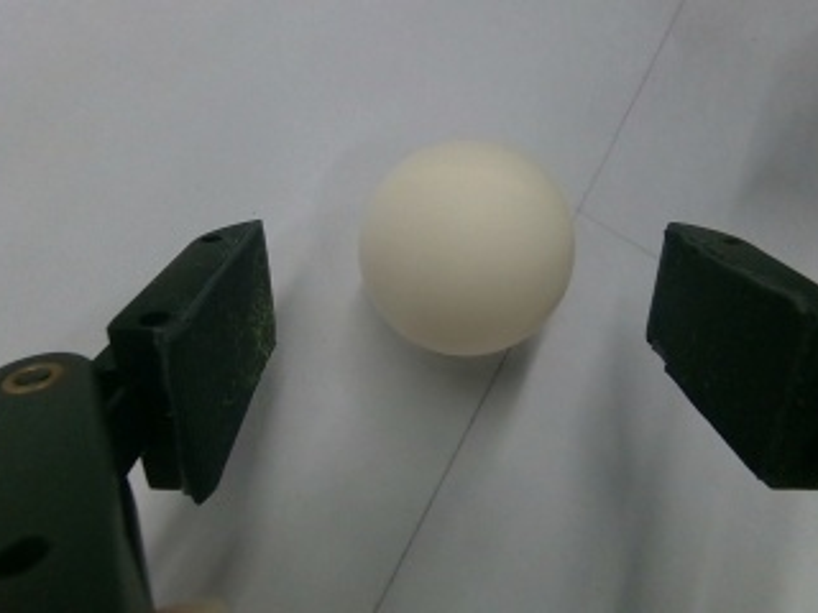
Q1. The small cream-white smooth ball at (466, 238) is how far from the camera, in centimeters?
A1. 8.9

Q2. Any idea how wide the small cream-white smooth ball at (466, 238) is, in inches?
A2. 1.5

